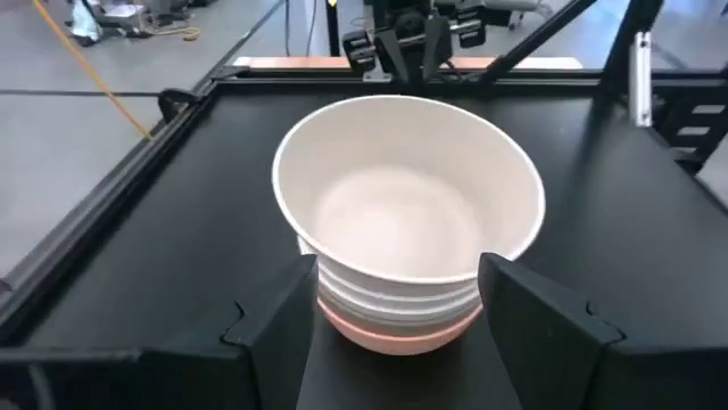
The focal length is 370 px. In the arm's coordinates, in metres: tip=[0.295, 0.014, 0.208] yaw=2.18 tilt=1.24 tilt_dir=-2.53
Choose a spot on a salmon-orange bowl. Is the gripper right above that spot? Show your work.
Salmon-orange bowl: pixel (382, 343)
Where the gripper would land: below the image
Offset right in the image ≈ -0.004 m
Offset up in the image ≈ 0.061 m
Image right, in the arm's axes = (cos(yaw), sin(yaw)) = (cos(2.18), sin(2.18)) = (-0.572, 0.820)
Image up, in the arm's axes = (-sin(yaw), cos(yaw)) = (-0.820, -0.572)
Move = offset right × image right + offset up × image up = -0.004 × (-0.572, 0.820) + 0.061 × (-0.820, -0.572) = (-0.048, -0.038) m
Target = tip + move = (0.295, 0.014) + (-0.048, -0.038) = (0.247, -0.024) m
Distance to move = √((-0.048)² + (-0.038)²) = 0.061 m
Lined up (within 0.02 m)? 0.061 ≥ 0.02, so no
